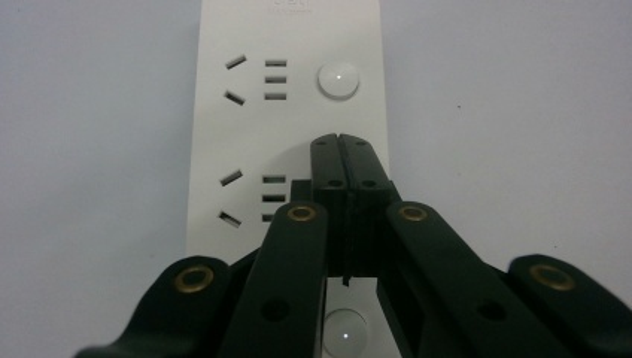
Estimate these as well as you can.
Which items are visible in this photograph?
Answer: A power strip with sockets and round buttons, a robotic gripper and a plain pale surface are visible.
Give the depth of the round white button at pixel column 339, row 78 relative to the camera. Measure in mm. Digits only.
Answer: 114
What is the distance between the camera and pixel column 272, row 187, in mm? Digits only.
Answer: 108
What's the depth of pixel column 471, row 214 in this frame, in mm? Digits only.
Answer: 142
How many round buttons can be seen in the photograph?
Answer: Two round buttons can be seen.
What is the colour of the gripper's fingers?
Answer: The gripper's fingers are black.
I'd like the distance from the camera to pixel column 586, row 140. Measure in mm. Digits only.
Answer: 149
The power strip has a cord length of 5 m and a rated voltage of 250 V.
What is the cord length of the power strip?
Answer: 5 m
